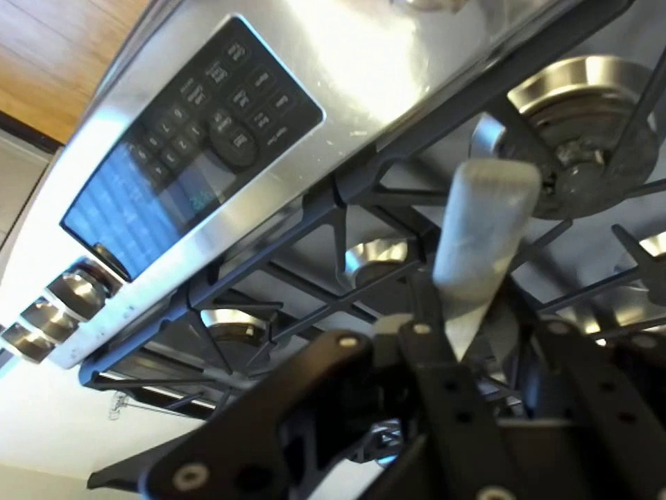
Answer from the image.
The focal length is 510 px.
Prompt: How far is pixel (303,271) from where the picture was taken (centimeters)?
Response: Approx. 45.8 centimeters.

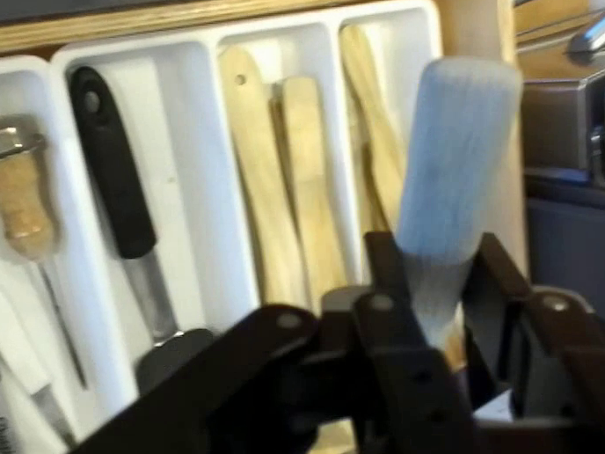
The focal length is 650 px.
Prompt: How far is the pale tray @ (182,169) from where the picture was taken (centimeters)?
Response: Approx. 41.8 centimeters.

